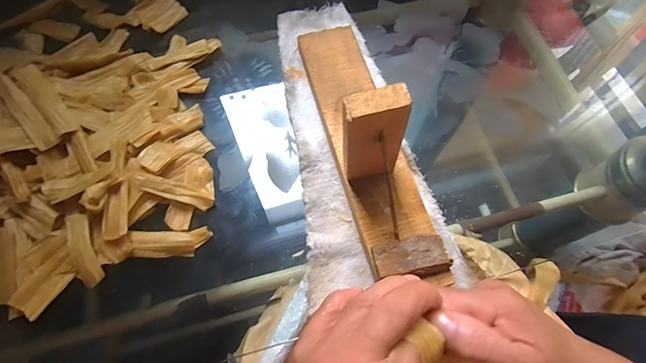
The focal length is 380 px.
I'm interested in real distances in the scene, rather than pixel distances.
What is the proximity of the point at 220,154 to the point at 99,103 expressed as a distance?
12.7 cm

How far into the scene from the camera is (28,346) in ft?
1.347

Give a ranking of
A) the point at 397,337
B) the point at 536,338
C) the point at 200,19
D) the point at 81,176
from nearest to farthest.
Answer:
the point at 397,337 < the point at 536,338 < the point at 81,176 < the point at 200,19

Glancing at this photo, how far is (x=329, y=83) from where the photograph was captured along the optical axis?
0.372m

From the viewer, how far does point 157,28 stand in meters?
0.422

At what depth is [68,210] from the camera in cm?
33.0

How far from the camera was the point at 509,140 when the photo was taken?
0.776 metres

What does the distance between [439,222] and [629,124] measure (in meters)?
0.629

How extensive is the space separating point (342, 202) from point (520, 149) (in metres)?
0.585

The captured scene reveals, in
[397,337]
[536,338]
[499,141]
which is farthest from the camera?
[499,141]

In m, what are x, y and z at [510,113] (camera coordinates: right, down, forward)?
(0.381, -0.137, 0.771)

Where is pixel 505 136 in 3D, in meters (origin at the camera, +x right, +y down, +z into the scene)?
(0.376, -0.093, 0.780)

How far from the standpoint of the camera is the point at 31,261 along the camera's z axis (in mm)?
314

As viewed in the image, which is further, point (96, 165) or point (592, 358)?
point (96, 165)

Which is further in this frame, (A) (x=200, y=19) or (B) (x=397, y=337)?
(A) (x=200, y=19)

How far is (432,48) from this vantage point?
418 millimetres

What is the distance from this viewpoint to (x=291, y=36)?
41.5cm

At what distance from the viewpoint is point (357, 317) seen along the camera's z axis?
0.212 m

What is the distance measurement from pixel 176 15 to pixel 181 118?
146 millimetres

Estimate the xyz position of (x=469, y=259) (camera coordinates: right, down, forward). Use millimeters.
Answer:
(130, 69, 335)

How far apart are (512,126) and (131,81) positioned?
0.698 meters

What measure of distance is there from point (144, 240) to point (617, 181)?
50.7cm

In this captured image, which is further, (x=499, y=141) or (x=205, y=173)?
(x=499, y=141)
